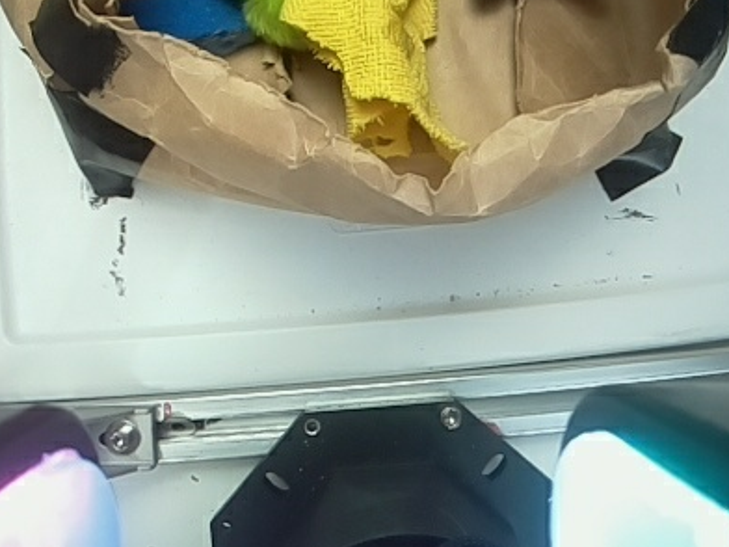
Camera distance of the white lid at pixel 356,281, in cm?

Depth: 27.9 cm.

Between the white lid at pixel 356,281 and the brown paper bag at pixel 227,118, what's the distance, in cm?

Around 13.6 cm, point to point.

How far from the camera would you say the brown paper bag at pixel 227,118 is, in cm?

Around 15.4 cm.

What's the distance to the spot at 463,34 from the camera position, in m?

It's 0.276 m away.

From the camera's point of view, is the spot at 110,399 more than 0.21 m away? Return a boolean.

true

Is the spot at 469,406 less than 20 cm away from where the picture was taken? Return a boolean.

false

